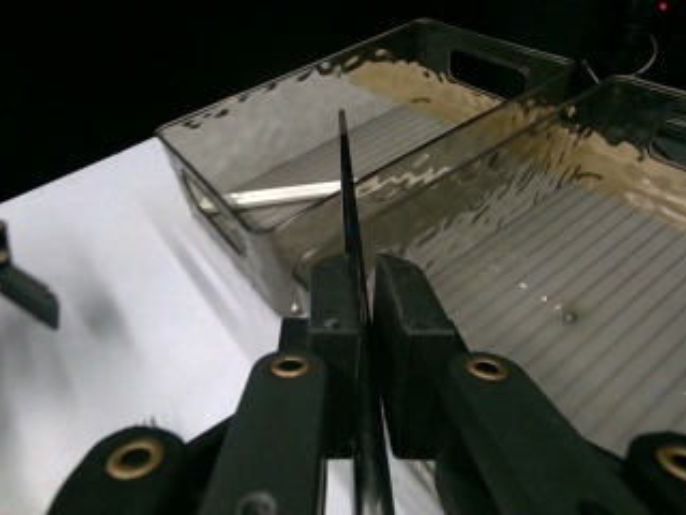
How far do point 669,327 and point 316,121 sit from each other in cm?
29.3

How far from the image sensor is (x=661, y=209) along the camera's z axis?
323mm

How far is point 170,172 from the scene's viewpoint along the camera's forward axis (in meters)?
0.423

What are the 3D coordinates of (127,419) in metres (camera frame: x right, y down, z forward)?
(-0.120, 0.090, 0.252)

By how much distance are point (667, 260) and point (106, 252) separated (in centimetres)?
38.8

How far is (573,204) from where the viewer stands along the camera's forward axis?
33.8cm

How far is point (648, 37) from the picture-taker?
1.418 metres

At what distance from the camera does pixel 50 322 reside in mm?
255

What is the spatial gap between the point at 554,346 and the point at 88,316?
293 mm

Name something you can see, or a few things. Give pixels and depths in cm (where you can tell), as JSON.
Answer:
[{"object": "silver stick", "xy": [279, 194], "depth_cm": 36.8}, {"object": "thin dark stick", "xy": [346, 183]}]

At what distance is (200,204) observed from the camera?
1.086 feet

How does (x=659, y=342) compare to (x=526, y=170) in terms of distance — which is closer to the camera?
(x=659, y=342)

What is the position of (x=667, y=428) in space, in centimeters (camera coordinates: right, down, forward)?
(15.0, 7.9, 22.4)

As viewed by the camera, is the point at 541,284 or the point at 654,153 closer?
the point at 541,284

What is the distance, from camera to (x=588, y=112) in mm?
316

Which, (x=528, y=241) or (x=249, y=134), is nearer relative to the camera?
(x=528, y=241)

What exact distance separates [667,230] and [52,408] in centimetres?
39.7

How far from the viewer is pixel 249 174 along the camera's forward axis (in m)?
0.394
